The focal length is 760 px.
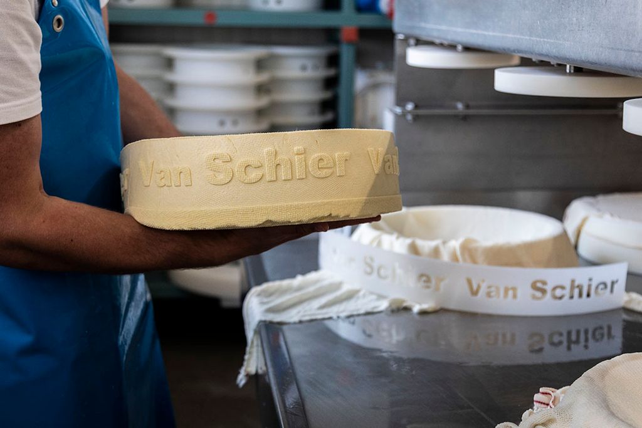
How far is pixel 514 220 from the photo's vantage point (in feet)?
5.06

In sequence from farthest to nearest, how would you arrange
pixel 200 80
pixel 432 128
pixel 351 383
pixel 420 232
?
1. pixel 200 80
2. pixel 432 128
3. pixel 420 232
4. pixel 351 383

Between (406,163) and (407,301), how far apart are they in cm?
61

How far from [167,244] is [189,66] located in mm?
1770

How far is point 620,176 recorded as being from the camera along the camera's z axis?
5.97 ft

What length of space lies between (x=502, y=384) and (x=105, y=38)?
2.44 ft

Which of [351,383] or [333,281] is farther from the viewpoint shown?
[333,281]

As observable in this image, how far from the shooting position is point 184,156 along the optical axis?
32.9 inches

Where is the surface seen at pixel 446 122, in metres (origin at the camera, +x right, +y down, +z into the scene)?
(0.31, -0.22, 1.87)

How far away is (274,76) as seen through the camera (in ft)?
8.88

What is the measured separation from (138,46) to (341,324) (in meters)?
1.81

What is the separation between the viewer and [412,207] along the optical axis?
1632mm

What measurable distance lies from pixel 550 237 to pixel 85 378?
83 centimetres

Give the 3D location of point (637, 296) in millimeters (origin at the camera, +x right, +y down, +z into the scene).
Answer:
(556, 145, 1336)

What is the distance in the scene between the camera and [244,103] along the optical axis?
2600 mm

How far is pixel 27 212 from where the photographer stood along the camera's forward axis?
0.82m

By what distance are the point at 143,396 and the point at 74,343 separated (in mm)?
208

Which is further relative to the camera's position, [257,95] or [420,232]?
[257,95]

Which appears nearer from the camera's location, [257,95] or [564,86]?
[564,86]

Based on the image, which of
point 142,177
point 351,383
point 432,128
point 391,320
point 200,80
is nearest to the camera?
point 142,177

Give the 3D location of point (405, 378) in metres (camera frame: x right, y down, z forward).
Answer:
(0.12, 0.23, 1.05)

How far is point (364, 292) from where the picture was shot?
54.5 inches

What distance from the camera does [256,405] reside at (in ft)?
9.09
